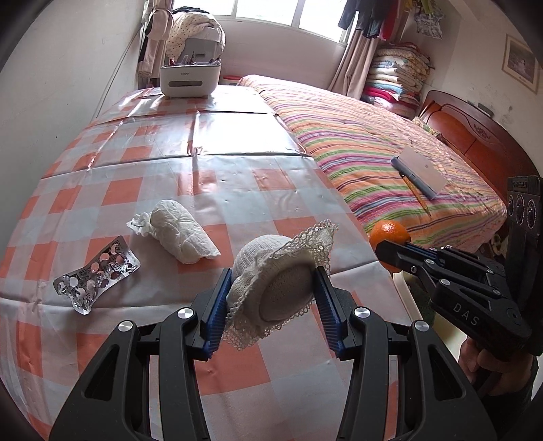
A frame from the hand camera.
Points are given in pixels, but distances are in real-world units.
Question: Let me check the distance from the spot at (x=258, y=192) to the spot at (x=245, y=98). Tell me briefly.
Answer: roughly 52.8 cm

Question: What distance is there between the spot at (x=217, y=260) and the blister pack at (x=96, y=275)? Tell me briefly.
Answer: Somewhere around 13.1 cm.

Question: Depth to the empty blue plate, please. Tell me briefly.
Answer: There isn't an empty blue plate in this view.

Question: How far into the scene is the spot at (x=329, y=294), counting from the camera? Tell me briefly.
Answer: It's about 9.2 cm away.

